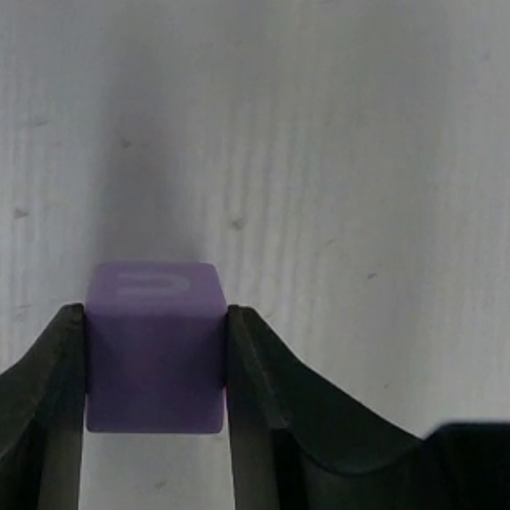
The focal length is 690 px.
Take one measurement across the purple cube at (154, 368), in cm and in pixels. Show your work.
True size ≈ 3.8 cm
Edges: (153, 431), (157, 263)
Apparent size = √((157 − 153)² + (431 − 263)²) = 168 px
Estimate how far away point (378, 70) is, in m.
0.17
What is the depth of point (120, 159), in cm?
17.5
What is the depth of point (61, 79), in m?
0.17
